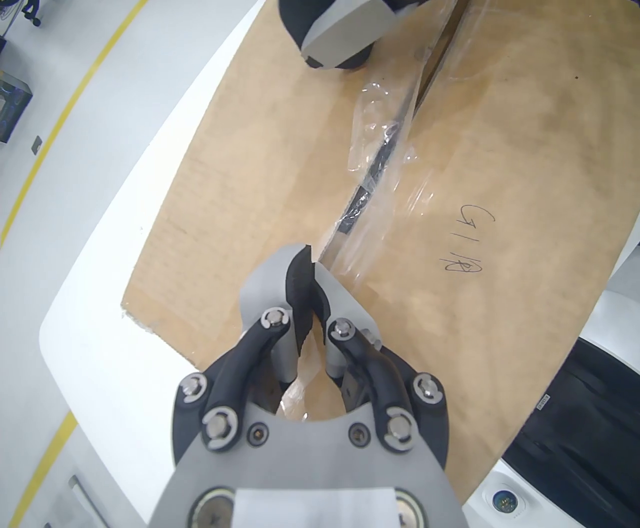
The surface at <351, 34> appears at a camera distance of 99 mm.
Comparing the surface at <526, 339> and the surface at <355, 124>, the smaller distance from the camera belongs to the surface at <526, 339>.
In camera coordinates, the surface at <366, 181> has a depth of 127 mm.
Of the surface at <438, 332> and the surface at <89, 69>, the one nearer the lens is the surface at <438, 332>.
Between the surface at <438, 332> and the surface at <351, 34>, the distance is 142 mm.
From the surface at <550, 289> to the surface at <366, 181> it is 101 mm.
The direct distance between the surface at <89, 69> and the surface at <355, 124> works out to 2422 mm.
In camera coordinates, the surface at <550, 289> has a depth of 103 mm.
